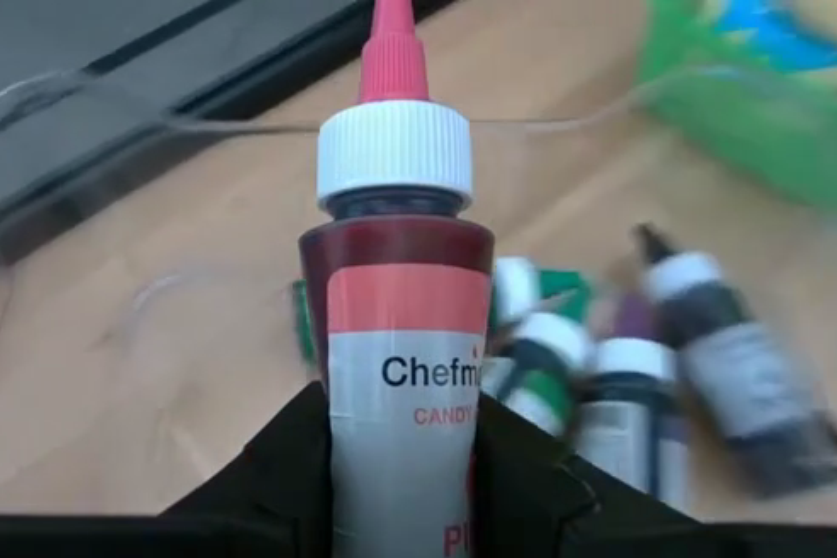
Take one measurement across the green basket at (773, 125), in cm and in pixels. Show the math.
Physical span ≈ 4.7 cm
Opposite edges: (729, 161), (780, 73)
Span in the image = √((780 − 729)² + (161 − 73)²) = 102 px
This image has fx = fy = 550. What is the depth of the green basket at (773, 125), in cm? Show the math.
Distance = focal length × physical span / span in the image = 550 × 4.7 / 102 = 25.3 cm
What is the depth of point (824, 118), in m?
0.232
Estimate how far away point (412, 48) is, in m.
0.086
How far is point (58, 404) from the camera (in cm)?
23.6
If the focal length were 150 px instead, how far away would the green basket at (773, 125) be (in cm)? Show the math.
Distance = focal length × physical span / span in the image = 150 × 4.7 / 102 = 6.9 cm
